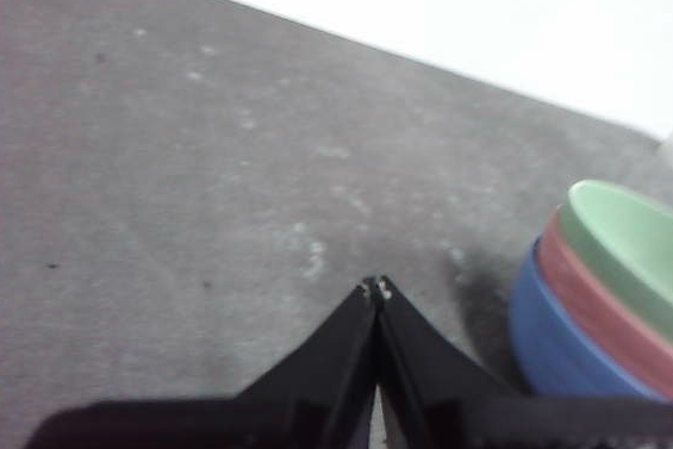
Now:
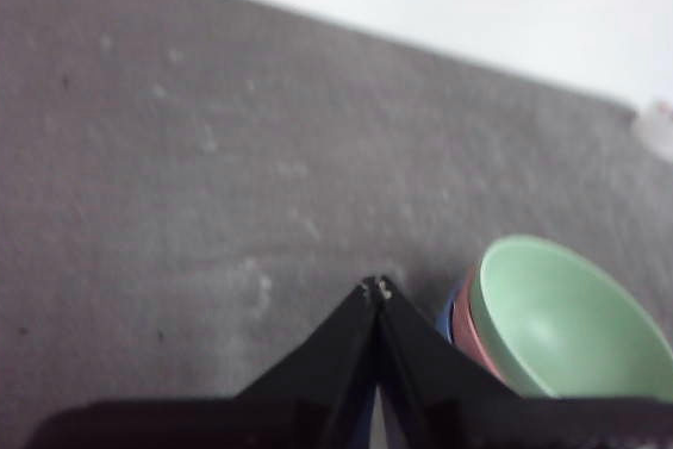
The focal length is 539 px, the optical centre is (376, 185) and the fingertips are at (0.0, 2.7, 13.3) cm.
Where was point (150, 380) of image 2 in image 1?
[199, 328]
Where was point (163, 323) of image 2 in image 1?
[211, 275]
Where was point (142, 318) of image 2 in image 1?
[187, 268]
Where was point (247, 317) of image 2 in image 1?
[300, 277]
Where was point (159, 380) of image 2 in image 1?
[208, 329]
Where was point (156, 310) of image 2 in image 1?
[202, 262]
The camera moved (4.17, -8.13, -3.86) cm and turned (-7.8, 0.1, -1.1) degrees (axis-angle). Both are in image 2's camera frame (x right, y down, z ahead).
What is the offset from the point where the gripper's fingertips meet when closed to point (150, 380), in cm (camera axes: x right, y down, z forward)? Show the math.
Same point in image 1: (199, 328)
Lens distortion: small
With the camera's turn undone = (199, 328) rotated by (7.8, -0.1, 1.1) degrees = (201, 248)
Shift in y = 248 - 380 = -132 px
Pixels from centre = 248 - 185 = 63 px
Depth = (focal length × move down - pixels from centre × move ahead) / shift = (539 × (-8.13) - 63 × (-3.86)) / (-132) = (-4382.07 - (-243.18)) / (-132) = -4138.89 / (-132) = 31.4 cm
Right of the camera ≈ -13.0 cm
Down from the camera ≈ 11.3 cm
From the fingertips = (right, down, depth) - fingertips = (-13.0, 11.3, 31.4) - (0.0, 2.7, 13.3) = (-13.0, 8.6, 18.1) cm
Would closing now pinch that exact spot? no
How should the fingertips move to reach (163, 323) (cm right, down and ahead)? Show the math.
Same point in image 1: (211, 275)
Lens distortion: small
With the camera's turn undone = (211, 275) rotated by (7.8, -0.1, 1.1) degrees = (211, 198)
Shift in y = 198 - 323 = -125 px
Pixels from centre = 198 - 185 = 13 px
Depth = (focal length × move down - pixels from centre × move ahead) / shift = (539 × (-8.13) - 13 × (-3.86)) / (-125) = (-4382.07 - (-50.18)) / (-125) = -4331.89 / (-125) = 34.7 cm
Right of the camera ≈ -13.5 cm
Down from the camera ≈ 8.8 cm
From the fingertips = (right, down, depth) - fingertips = (-13.5, 8.8, 34.7) - (0.0, 2.7, 13.3) = (-13.5, 6.1, 21.4) cm
Would closing now pinch that exact spot? no
